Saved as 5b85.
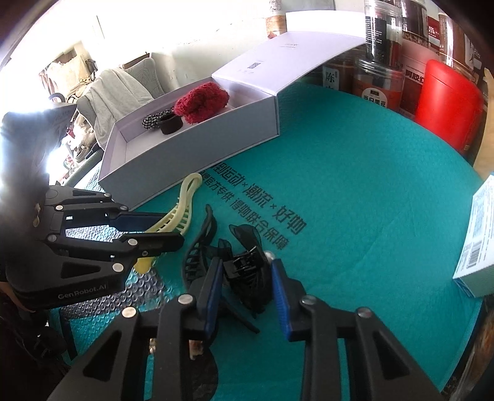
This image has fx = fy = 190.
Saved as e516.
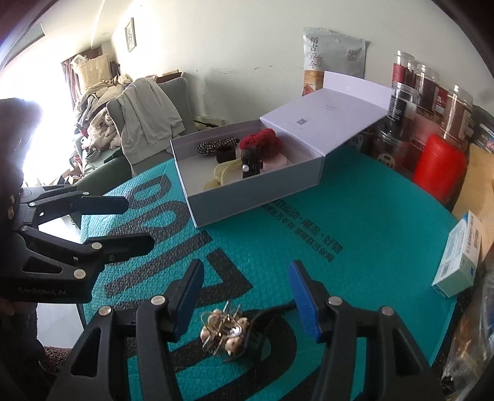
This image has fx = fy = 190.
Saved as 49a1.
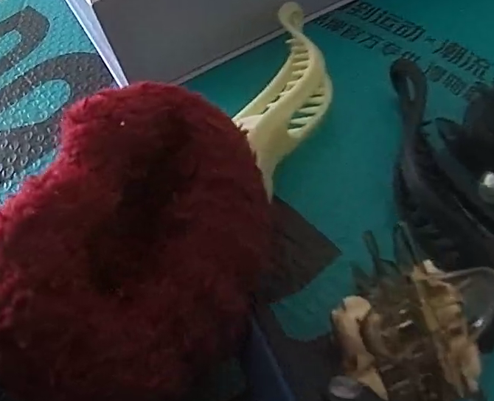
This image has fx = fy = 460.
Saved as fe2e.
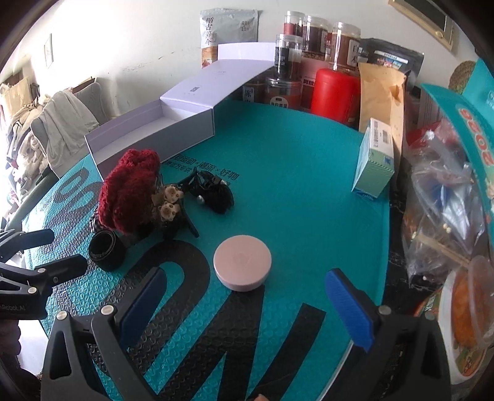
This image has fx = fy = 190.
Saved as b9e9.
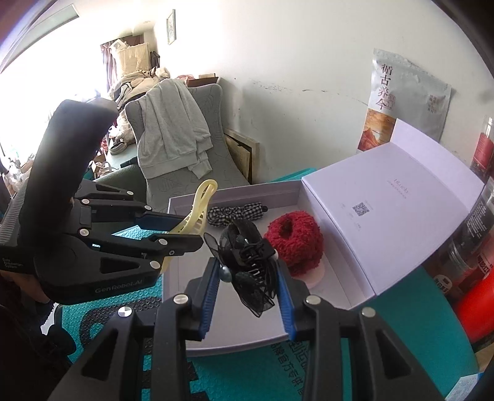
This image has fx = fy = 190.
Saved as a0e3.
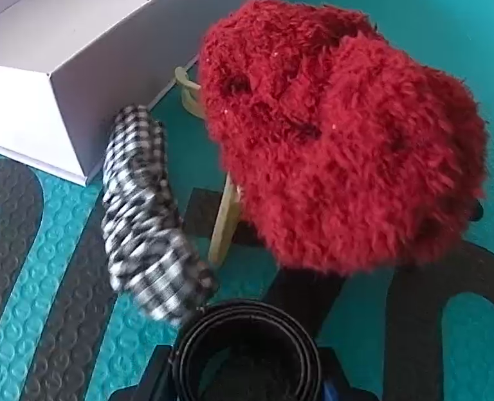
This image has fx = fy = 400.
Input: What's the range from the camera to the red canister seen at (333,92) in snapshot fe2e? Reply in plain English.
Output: The depth is 0.28 metres.
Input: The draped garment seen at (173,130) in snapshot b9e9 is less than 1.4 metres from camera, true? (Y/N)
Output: Y
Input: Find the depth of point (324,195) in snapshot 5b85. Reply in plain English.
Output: Maybe 0.16 metres.
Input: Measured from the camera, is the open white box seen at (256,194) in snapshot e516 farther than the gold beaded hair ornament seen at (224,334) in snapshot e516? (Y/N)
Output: Y
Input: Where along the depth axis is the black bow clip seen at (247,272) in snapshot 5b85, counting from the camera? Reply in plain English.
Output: 0.12 metres, roughly.
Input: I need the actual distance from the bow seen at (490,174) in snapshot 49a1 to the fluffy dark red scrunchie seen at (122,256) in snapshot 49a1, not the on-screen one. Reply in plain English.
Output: My estimate is 0.12 metres.
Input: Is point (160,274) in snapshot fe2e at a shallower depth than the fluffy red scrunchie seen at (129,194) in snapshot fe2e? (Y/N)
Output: Y
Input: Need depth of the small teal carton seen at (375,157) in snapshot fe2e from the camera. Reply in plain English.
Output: It's 0.19 metres away.
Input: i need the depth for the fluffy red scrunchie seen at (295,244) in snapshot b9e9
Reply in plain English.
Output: Maybe 0.20 metres.
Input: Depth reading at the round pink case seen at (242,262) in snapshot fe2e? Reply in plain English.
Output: I'd say 0.15 metres.
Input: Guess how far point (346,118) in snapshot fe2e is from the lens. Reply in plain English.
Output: It's about 0.31 metres away.
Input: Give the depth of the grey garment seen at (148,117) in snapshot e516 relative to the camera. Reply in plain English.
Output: Close to 0.78 metres.
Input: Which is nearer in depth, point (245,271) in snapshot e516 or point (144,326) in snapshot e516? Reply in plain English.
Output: The closer one is point (144,326) in snapshot e516.
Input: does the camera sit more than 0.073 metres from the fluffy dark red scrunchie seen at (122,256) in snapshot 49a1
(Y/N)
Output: Y
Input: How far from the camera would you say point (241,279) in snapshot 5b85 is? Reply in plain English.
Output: Approximately 0.12 metres.
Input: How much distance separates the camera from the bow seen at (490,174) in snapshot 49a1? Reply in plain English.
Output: Roughly 0.14 metres from the viewpoint.
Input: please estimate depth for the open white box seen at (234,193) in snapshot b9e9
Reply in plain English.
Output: 0.31 metres or so.
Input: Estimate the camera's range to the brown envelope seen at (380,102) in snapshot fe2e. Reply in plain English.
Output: About 0.23 metres.
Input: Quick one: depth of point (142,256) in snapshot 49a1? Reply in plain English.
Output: Around 0.10 metres.
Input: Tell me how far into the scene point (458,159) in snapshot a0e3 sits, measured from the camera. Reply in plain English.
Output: Close to 0.09 metres.
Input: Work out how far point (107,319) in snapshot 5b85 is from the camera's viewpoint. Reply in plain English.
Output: It's 0.13 metres away.
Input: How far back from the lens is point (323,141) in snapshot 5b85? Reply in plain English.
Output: 0.21 metres or so.
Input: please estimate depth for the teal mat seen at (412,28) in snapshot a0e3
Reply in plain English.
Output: Around 0.28 metres.
